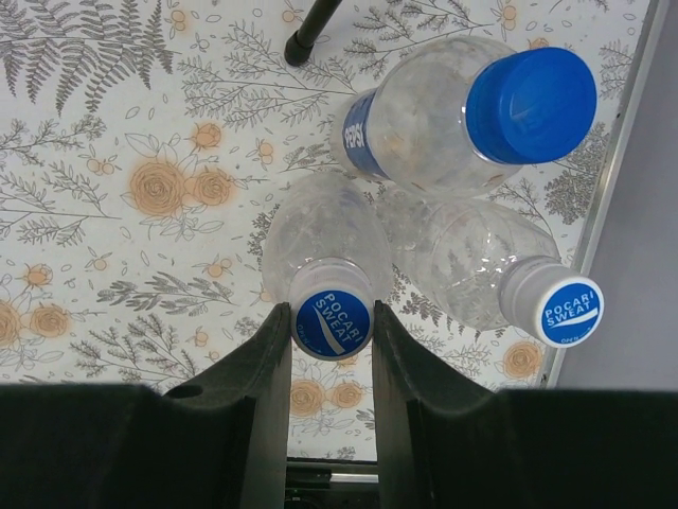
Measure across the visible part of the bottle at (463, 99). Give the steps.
Physical span ≈ 5.9 cm
Endpoints: (463, 37), (463, 196)
Apparent span = 196 - 37 = 159 px
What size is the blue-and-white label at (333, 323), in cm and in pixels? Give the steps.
Physical span ≈ 2.4 cm
Endpoints: (308, 349), (358, 299)
Apparent span = √((358 - 308)² + (349 - 299)²) = 71 px
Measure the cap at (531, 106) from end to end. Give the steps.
Physical span ≈ 3.3 cm
Endpoints: (466, 106), (595, 106)
Apparent span = 595 - 466 = 129 px
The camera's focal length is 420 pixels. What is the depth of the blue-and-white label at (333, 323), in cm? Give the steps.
Distance = focal length × physical span / apparent span = 420 × 2.4 / 71 = 14.2 cm
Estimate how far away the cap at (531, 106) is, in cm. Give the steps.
Distance = focal length × physical span / apparent span = 420 × 3.3 / 129 = 10.7 cm
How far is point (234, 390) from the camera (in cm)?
7.4
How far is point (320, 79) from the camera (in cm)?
31.8
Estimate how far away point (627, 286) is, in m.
0.381
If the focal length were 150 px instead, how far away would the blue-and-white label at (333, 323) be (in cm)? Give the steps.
Distance = focal length × physical span / apparent span = 150 × 2.4 / 71 = 5.1 cm
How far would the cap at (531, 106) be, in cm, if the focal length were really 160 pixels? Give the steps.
Distance = focal length × physical span / apparent span = 160 × 3.3 / 129 = 4.1 cm
